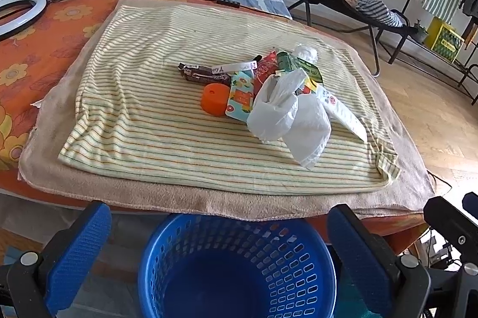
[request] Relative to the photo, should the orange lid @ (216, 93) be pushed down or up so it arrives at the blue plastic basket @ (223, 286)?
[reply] down
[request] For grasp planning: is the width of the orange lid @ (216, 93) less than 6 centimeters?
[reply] yes
